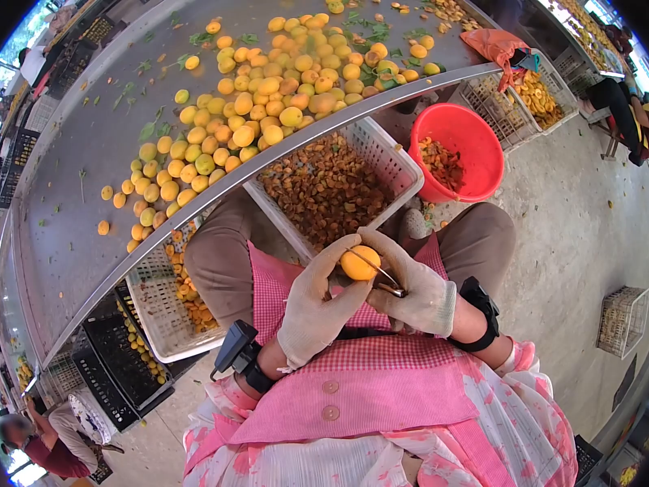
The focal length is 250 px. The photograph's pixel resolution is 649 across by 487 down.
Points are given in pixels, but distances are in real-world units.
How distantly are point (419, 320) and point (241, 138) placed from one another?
0.400 metres

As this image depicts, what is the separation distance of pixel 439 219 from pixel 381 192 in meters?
0.256

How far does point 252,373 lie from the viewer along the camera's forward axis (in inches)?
9.78

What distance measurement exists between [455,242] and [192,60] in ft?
2.503

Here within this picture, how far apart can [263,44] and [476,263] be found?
0.686m

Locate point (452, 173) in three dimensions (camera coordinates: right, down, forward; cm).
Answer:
(46.3, -25.8, 79.6)

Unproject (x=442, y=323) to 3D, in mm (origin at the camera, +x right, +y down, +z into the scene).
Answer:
(122, 80, 226)

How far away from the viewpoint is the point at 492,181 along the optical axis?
598 millimetres

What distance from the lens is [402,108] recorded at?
2.808 feet

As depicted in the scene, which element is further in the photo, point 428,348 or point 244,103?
point 244,103

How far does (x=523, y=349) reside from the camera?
24.6cm

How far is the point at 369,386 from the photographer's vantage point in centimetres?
21.4

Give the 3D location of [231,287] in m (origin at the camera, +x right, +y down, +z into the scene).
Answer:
(-0.178, 0.082, 0.447)

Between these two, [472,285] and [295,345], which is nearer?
[295,345]

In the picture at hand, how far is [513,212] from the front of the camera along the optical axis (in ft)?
2.732

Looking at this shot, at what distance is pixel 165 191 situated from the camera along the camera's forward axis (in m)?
0.432

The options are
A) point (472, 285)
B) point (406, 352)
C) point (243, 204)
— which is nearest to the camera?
point (406, 352)

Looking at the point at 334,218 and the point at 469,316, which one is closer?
the point at 469,316

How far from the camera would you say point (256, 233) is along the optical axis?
0.850m

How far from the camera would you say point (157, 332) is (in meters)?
0.631

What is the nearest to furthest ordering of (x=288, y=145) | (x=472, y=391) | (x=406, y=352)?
(x=472, y=391)
(x=406, y=352)
(x=288, y=145)

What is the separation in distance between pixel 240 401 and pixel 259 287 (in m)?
0.247

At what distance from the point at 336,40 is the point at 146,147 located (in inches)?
19.33
